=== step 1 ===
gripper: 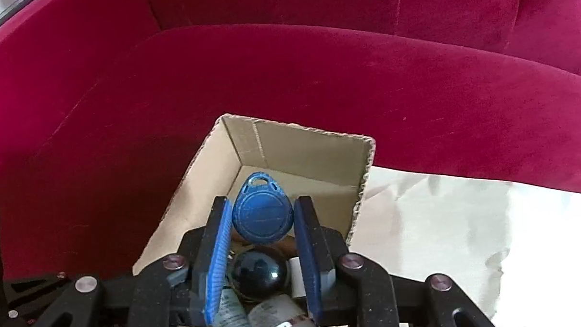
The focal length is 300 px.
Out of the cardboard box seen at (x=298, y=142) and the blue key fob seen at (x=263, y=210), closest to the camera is the blue key fob.
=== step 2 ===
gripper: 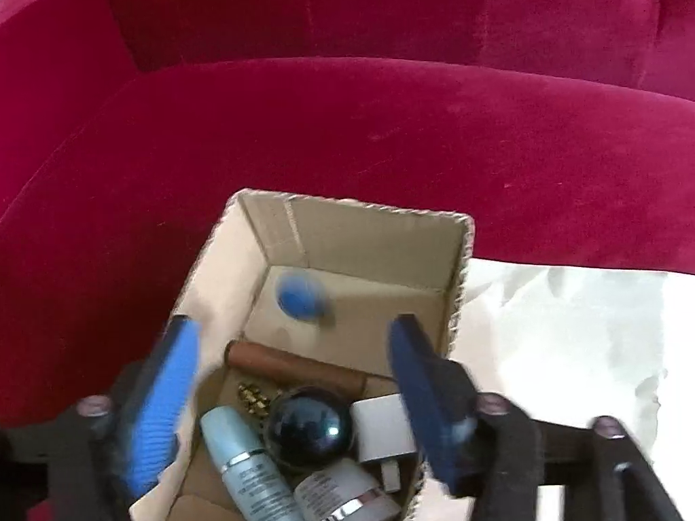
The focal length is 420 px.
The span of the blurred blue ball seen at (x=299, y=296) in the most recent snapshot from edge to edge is three centimetres.
